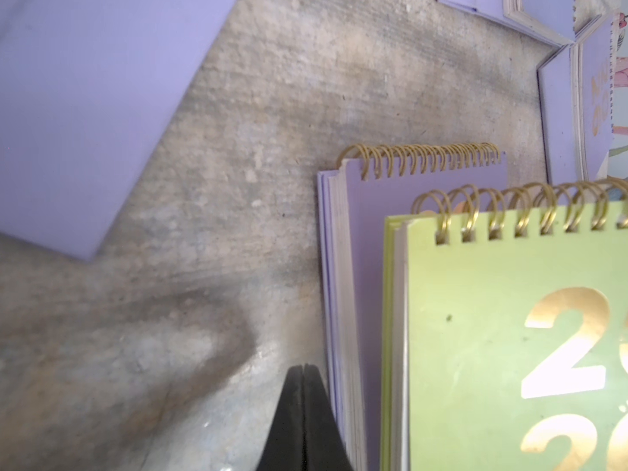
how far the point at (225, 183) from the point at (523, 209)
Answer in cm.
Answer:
Approximately 9.4 centimetres
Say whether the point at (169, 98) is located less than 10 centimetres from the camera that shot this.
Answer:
Yes
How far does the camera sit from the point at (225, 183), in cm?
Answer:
Approximately 9.3 centimetres
